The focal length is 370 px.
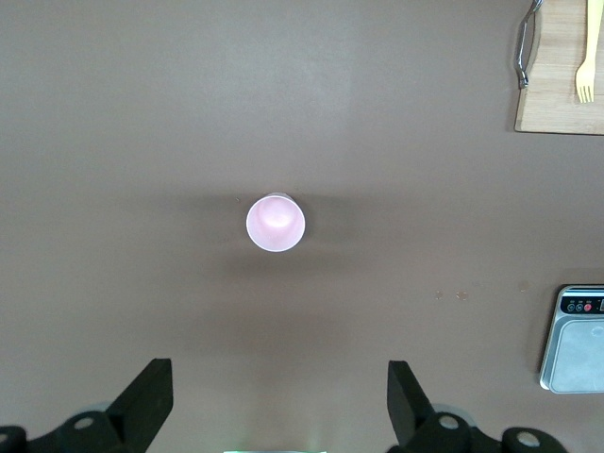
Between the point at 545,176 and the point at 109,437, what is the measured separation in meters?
0.650

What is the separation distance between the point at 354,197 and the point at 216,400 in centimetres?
43.1

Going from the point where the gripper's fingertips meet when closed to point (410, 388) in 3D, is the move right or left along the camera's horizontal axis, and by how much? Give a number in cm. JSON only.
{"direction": "right", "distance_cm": 4.6}

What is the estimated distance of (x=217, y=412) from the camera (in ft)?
2.147

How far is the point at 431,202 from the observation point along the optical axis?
56.8cm

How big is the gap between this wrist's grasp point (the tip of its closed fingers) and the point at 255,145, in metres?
0.416

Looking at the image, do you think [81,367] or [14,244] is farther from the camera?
[81,367]

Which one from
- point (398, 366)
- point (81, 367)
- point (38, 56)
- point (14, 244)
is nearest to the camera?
point (398, 366)

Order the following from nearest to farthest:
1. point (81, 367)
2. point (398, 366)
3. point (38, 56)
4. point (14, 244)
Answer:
1. point (398, 366)
2. point (38, 56)
3. point (14, 244)
4. point (81, 367)

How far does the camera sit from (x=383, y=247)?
0.584 m

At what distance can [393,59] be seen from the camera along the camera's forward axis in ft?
1.667

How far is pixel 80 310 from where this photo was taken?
0.586 m

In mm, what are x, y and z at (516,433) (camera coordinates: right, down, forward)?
(58, 55, 99)

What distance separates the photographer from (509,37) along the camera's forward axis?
50.7cm

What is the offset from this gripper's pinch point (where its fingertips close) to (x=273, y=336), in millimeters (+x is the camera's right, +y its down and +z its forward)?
(-43, 116, 453)

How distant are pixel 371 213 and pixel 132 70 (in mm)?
396

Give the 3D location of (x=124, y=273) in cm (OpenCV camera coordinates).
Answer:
(-28.5, 6.7, 57.3)

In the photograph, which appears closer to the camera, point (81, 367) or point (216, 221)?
point (216, 221)

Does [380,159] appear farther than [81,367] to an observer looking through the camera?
No

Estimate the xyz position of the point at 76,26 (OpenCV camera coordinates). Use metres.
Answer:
(-0.300, -0.268, 0.477)

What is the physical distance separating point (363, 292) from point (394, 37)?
38.3 centimetres

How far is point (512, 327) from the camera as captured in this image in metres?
0.636

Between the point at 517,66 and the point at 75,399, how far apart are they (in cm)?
88.6

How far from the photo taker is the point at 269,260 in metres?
0.581

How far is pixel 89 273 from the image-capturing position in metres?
0.570

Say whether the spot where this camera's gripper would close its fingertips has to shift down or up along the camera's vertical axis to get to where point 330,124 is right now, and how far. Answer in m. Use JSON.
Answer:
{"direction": "up", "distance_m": 0.216}

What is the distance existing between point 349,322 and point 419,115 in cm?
34.6
